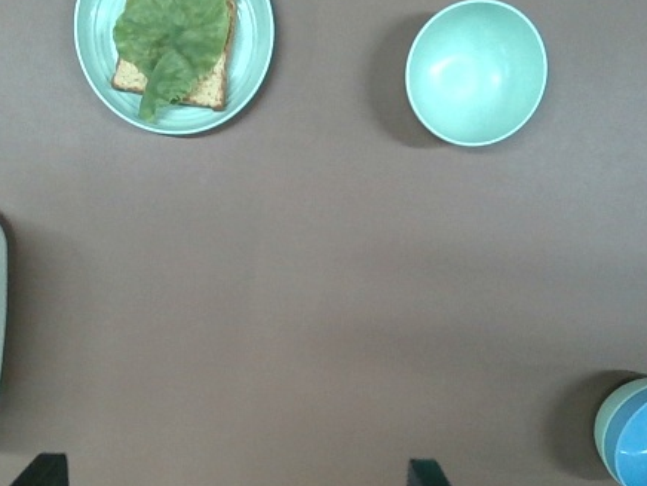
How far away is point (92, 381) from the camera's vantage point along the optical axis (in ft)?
2.095

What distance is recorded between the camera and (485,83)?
615 millimetres

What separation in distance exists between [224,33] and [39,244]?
0.995 ft

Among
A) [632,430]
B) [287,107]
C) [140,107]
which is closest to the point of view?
[140,107]

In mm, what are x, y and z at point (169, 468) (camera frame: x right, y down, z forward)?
(-183, 269, 659)

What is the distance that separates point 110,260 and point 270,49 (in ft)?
0.930

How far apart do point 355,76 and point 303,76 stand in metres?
0.054

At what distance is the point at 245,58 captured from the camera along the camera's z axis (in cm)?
59.7

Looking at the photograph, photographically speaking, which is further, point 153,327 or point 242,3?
point 153,327

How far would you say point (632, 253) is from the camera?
0.665 metres

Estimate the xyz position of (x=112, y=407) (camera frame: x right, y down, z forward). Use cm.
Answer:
(-24.7, 19.2, 64.4)

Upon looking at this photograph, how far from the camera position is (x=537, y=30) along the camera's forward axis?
24.74 inches

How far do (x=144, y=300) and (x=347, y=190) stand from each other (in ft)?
0.842

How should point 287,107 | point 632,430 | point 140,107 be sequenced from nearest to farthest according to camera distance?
point 140,107
point 287,107
point 632,430

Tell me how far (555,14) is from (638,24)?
8.7 cm

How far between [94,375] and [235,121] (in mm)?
330

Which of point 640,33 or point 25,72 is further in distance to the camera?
point 640,33

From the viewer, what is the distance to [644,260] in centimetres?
66.7

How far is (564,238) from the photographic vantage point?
25.86 inches

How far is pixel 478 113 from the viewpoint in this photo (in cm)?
61.4

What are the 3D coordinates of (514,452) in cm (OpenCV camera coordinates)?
(22.5, 24.8, 68.7)

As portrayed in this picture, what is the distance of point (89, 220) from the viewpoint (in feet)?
2.017

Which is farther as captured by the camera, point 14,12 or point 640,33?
point 640,33
